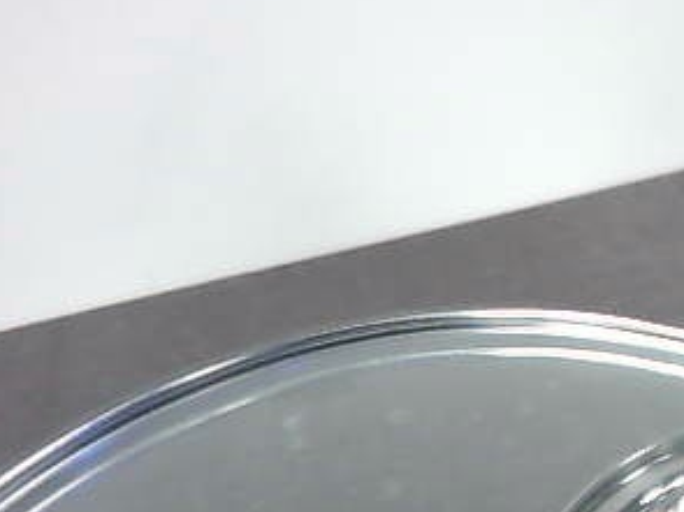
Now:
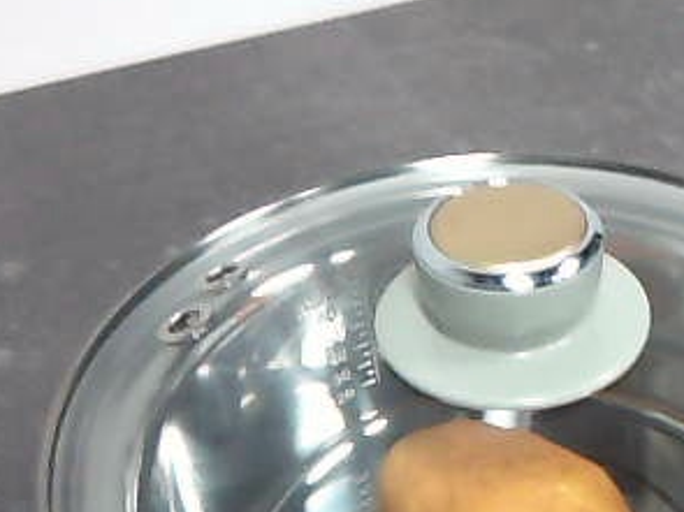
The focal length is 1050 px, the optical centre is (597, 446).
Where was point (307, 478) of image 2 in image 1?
out of view
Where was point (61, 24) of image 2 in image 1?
[436, 184]
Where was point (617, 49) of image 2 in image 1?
out of view
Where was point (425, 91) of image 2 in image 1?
out of view
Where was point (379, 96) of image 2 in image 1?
out of view
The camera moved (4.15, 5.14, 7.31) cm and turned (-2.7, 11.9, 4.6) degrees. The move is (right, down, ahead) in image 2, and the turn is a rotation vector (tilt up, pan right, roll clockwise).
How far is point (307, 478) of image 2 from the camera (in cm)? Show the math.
Match in image 1: out of view, so can't triangulate
Depth ~ 36.1 cm
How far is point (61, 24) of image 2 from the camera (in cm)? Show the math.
Match in image 1: (436, 184)
Lens distortion: small
With the camera's turn undone = (436, 184) rotated by (2.7, -11.9, -4.6) degrees = (174, 138)
Shift in y = 138 - 24 = 114 px
Pixels from centre = 138 - 446 = -308 px
Depth = (focal length * move down - pixels from centre * move ahead) / shift = (1050 * 5.14 - (-308) * 7.31) / 114 = (5397 - (-2251.48)) / 114 = 7648.48 / 114 = 67.1 cm
